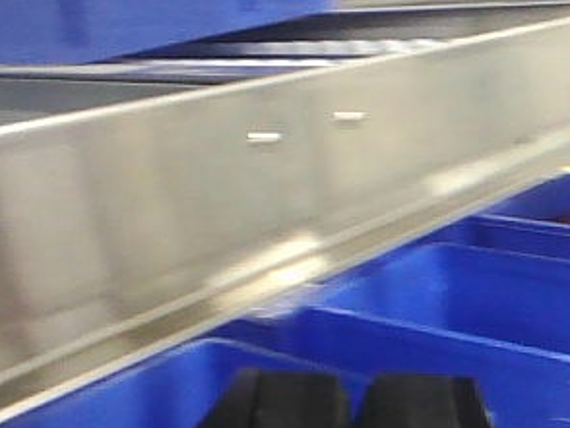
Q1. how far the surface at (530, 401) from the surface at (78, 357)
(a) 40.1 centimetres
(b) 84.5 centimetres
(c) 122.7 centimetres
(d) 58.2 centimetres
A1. b

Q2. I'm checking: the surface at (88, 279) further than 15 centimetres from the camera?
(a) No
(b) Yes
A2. b

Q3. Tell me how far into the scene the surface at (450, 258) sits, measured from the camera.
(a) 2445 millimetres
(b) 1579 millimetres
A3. b

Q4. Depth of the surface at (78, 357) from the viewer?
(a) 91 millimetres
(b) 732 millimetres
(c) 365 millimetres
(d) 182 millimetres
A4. c

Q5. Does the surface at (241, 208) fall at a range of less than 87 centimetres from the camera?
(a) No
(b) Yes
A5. b

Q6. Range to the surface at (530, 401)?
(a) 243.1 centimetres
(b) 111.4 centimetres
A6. b

